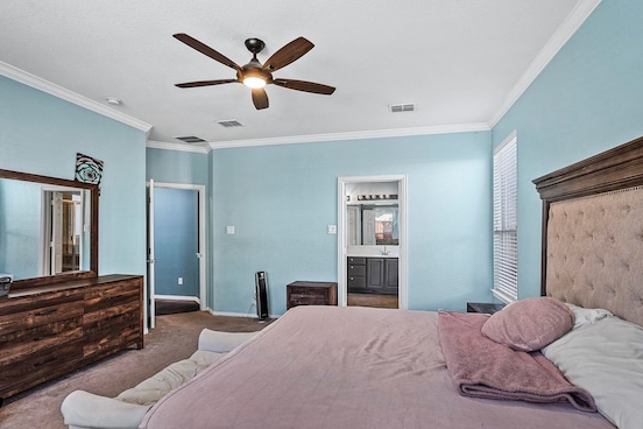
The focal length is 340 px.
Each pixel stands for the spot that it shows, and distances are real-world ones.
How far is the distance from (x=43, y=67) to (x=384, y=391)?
3537mm

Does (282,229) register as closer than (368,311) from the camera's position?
No

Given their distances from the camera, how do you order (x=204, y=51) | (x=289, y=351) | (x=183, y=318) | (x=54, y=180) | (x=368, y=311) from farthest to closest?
(x=183, y=318), (x=54, y=180), (x=368, y=311), (x=204, y=51), (x=289, y=351)

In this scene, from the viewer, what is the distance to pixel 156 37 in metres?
2.39

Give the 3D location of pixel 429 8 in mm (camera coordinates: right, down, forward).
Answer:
(654, -1247, 2090)

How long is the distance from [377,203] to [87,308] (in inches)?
199

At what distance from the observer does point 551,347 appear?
4.74ft

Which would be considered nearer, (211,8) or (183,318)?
(211,8)

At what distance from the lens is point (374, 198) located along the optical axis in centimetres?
686

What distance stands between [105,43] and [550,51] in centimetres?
321

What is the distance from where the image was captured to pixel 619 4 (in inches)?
67.0

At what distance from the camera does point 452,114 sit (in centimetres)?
403

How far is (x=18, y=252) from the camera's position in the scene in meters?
2.98

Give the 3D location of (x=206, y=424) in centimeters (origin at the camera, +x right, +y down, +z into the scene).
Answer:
(-36, 66, 107)

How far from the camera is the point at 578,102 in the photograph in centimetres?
211

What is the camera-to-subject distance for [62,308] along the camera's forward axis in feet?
9.48

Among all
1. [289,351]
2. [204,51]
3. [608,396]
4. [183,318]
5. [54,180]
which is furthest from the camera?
[183,318]

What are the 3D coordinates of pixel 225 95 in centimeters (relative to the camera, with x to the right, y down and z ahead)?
(-97, -120, 345)

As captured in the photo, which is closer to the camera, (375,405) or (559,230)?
(375,405)

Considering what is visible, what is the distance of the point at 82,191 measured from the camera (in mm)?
3583

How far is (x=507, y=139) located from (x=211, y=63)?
2988mm

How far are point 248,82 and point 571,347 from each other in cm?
237

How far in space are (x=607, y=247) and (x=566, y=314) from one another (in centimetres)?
38
